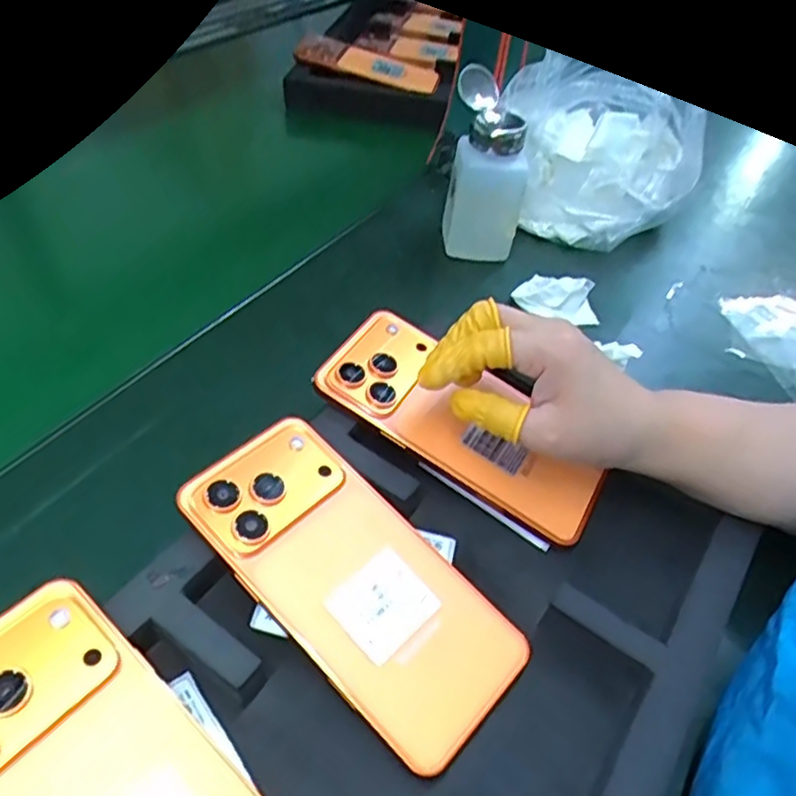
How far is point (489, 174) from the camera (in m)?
0.478
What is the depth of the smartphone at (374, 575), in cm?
29.8
